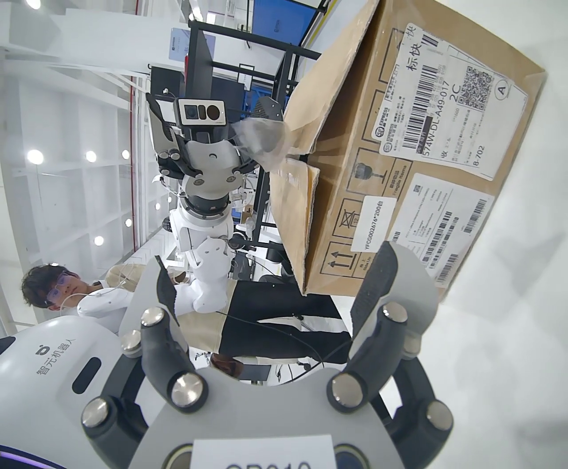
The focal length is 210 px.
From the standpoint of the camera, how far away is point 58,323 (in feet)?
1.296

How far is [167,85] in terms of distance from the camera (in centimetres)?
287.1

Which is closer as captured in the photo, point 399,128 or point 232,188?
point 399,128

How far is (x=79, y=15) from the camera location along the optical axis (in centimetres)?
226.0

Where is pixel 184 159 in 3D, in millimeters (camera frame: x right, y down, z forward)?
(-95, -73, 218)

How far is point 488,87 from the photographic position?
0.492 feet

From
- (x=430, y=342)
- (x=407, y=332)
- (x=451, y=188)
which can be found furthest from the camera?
(x=430, y=342)

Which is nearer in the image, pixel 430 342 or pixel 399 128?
pixel 399 128

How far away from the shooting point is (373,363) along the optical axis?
0.062 metres

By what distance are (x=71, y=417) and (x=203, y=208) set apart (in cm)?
36.0

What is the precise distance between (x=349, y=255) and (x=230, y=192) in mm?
178

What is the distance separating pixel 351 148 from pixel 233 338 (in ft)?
2.951

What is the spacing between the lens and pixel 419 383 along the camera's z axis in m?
0.068

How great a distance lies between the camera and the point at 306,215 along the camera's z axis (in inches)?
7.51

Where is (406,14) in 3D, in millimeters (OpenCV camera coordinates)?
(87, -147, 129)

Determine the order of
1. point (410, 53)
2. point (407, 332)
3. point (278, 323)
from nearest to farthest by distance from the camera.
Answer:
point (407, 332) < point (410, 53) < point (278, 323)

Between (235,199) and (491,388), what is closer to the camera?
(491,388)

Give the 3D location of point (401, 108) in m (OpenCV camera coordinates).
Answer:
(0.093, -0.092, 0.154)

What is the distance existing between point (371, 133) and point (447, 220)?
114mm

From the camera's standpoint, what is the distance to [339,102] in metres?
0.176

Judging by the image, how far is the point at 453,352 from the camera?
0.208 metres

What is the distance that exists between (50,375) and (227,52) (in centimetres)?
326.7

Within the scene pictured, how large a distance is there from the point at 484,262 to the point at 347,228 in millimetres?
138
